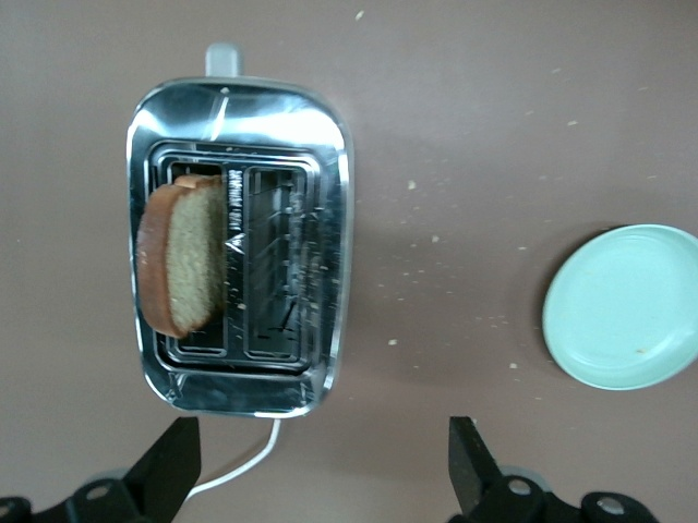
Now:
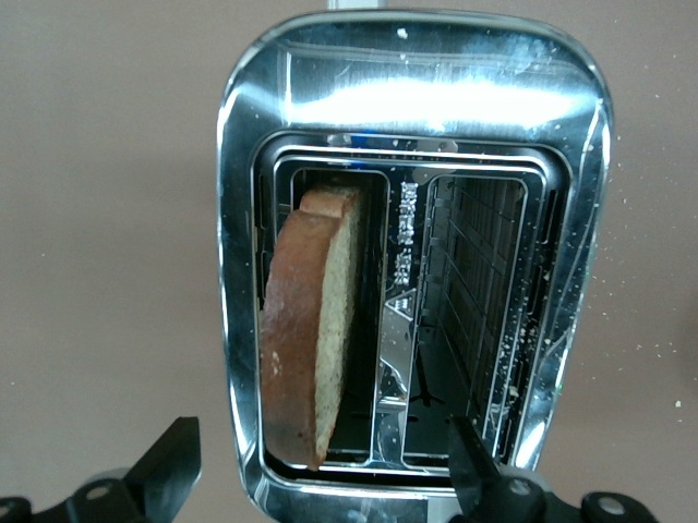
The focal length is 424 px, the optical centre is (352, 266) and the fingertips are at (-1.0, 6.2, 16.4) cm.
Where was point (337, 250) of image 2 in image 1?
[190, 205]
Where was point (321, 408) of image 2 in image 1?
[178, 295]
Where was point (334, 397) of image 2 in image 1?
[196, 302]
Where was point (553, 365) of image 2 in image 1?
[332, 285]
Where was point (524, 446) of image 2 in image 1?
[321, 340]
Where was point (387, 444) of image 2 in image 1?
[234, 339]
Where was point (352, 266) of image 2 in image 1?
[212, 224]
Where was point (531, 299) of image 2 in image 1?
[311, 241]
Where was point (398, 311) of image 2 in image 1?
[234, 247]
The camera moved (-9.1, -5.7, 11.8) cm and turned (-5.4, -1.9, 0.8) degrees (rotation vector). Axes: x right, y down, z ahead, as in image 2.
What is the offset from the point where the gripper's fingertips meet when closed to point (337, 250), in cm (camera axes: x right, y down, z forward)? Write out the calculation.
Same point in image 1: (190, 205)
Lens distortion: small
With the camera's turn undone = (190, 205) rotated by (5.4, 1.9, -0.8) degrees = (202, 167)
Disparity in x = 202 - 337 = -135 px
Pixels from centre = 202 - 352 = -150 px
Depth = (focal length × move right - pixels from centre × move ahead) / disparity = (424 × (-9.1) - (-150) × 11.8) / (-135) = (-3858.4 - (-1770)) / (-135) = -2088.4 / (-135) = 15.5 cm
Right of the camera = (x - centre x) × depth / focal length = (337 - 352) × 15.5 / 424 = -0.5 cm
Down from the camera = (y - centre y) × depth / focal length = (250 - 266) × 15.5 / 424 = -0.6 cm
Offset = (right, down, depth) - fingertips = (-0.5, -0.6, 15.5) - (-1.0, 6.2, 16.4) = (0.5, -6.8, -0.9) cm
If I closed now, would that point be between the fingertips? no
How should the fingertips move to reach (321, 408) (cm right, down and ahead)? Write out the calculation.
Same point in image 1: (178, 295)
Lens distortion: small
With the camera's turn undone = (178, 295) rotated by (5.4, 1.9, -0.8) degrees = (195, 257)
Disparity in y = 257 - 408 = -151 px
Pixels from centre = 257 - 266 = -9 px
Depth = (focal length × move down - pixels from centre × move ahead) / disparity = (424 × (-5.7) - (-9) × 11.8) / (-151) = (-2416.8 - (-106.2)) / (-151) = -2310.6 / (-151) = 15.3 cm
Right of the camera = (x - centre x) × depth / focal length = (321 - 352) × 15.3 / 424 = -1.1 cm
Down from the camera = (y - centre y) × depth / focal length = (408 - 266) × 15.3 / 424 = 5.1 cm
Offset = (right, down, depth) - fingertips = (-1.1, 5.1, 15.3) - (-1.0, 6.2, 16.4) = (-0.1, -1.1, -1.1) cm
If I closed now, would that point be between the fingertips? maybe
